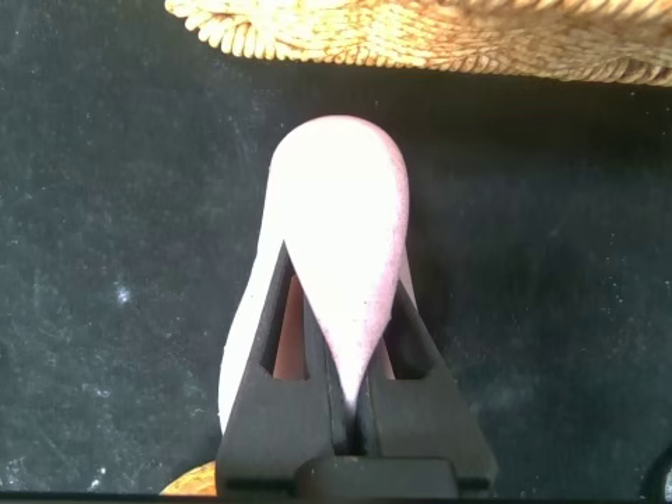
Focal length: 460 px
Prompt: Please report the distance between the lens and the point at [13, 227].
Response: 0.125 metres

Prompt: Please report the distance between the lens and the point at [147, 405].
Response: 0.142 metres

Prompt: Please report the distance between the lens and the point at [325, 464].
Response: 0.061 metres

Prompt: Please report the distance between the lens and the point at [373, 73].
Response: 0.122 metres

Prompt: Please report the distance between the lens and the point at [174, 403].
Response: 0.142 metres

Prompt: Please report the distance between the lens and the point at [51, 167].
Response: 0.121 metres

